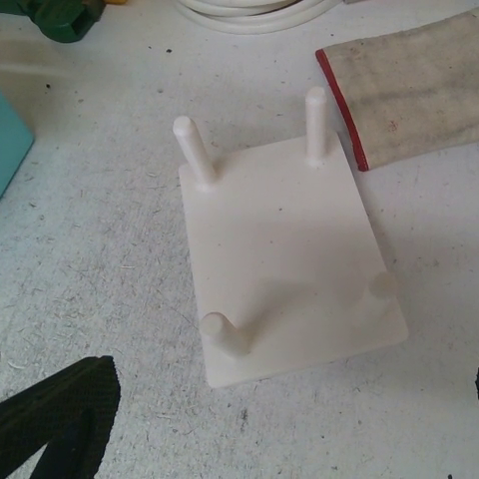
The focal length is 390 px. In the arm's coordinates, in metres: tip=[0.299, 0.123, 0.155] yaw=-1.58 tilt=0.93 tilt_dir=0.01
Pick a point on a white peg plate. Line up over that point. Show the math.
White peg plate: pixel (284, 260)
Where the gripper would land: (299, 406)
Offset right in the picture ~ -0.009 m
Offset up in the picture ~ 0.085 m
Picture right, in the arm's axes = (cos(yaw), sin(yaw)) = (cos(-1.58), sin(-1.58)) = (-0.009, -1.000)
Picture up, in the arm's axes = (-sin(yaw), cos(yaw)) = (1.000, -0.009)
Move = offset right * picture right + offset up * picture up = -0.009 * (-0.009, -1.000) + 0.085 * (1.000, -0.009) = (0.085, 0.008) m
Target = tip + move = (0.299, 0.123) + (0.085, 0.008) = (0.384, 0.131) m
Distance to move = sqrt(0.085**2 + 0.008**2) = 0.085 m
Lined up before the move (within 0.02 m)? 0.085 >= 0.02, so no
